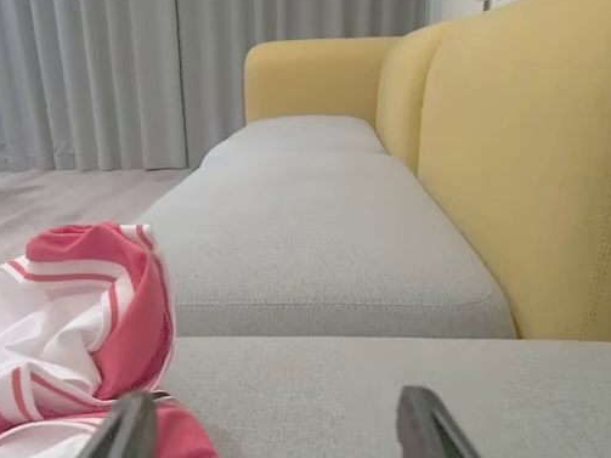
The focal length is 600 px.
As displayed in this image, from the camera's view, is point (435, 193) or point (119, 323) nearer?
point (119, 323)

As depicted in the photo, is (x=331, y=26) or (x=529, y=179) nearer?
(x=529, y=179)

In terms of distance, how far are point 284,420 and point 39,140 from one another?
4041 mm

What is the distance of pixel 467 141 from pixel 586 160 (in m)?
0.51

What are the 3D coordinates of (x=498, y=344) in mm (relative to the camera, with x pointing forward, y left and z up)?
(476, -153, -91)

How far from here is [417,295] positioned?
2.269ft

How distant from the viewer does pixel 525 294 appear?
28.30 inches

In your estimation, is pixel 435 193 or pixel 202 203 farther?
pixel 435 193

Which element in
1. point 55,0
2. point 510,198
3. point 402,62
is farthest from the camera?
point 55,0

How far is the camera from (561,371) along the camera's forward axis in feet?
1.40

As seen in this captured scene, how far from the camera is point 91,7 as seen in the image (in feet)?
12.28

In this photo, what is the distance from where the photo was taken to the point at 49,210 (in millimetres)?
2812

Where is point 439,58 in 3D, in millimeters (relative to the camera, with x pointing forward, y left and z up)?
(1520, -305, 381)

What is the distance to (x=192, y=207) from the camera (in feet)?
3.35

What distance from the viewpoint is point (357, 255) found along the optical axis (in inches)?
29.97

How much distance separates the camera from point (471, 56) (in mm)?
1167

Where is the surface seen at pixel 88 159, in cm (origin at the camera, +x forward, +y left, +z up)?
(397.1, 140.2, 44.0)

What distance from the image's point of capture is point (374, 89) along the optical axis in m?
2.89

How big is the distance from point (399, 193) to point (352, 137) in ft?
3.30

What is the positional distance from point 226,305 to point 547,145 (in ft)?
1.32

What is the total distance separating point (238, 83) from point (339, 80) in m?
1.11

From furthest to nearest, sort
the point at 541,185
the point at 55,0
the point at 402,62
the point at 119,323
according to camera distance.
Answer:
the point at 55,0
the point at 402,62
the point at 541,185
the point at 119,323

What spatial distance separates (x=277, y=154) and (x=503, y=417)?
1.27 meters
